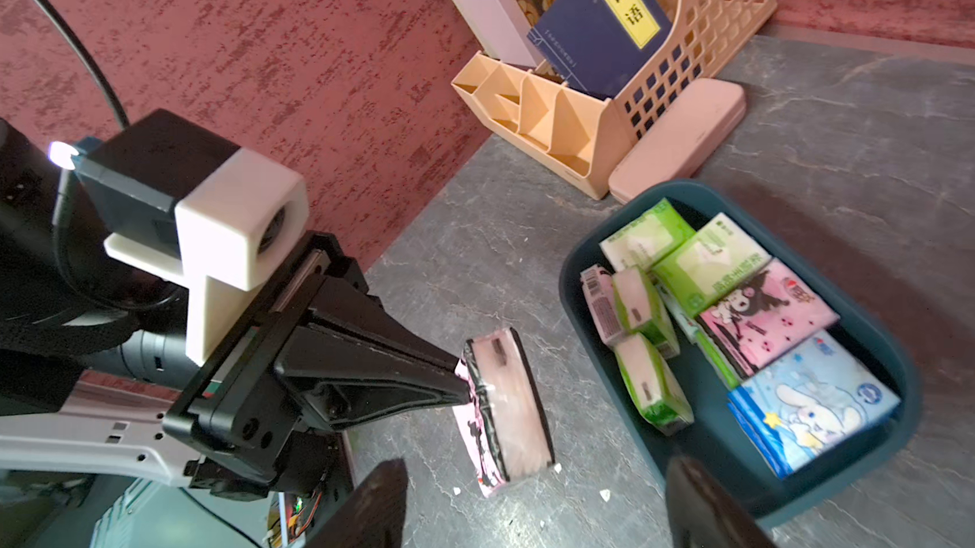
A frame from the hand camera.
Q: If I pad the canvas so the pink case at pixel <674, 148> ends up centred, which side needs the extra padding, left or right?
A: right
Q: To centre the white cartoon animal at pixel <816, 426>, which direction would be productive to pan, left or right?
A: right
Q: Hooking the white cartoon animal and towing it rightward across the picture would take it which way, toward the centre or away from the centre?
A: away from the centre
